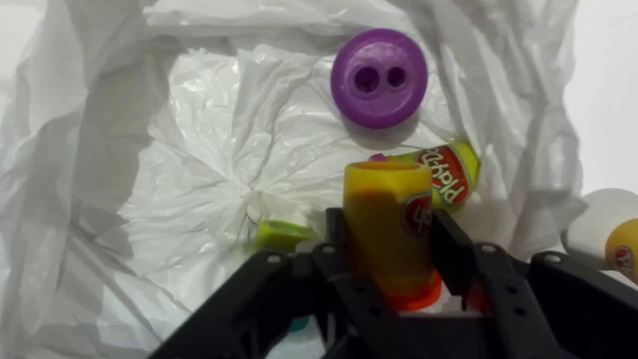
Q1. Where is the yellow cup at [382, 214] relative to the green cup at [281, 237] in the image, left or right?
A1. right

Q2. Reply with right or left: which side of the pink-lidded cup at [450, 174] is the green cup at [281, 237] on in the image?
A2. left

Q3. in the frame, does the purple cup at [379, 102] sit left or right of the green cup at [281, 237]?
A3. right

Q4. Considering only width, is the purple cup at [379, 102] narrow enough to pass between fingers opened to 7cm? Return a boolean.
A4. true

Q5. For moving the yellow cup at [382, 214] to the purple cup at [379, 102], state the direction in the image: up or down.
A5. up

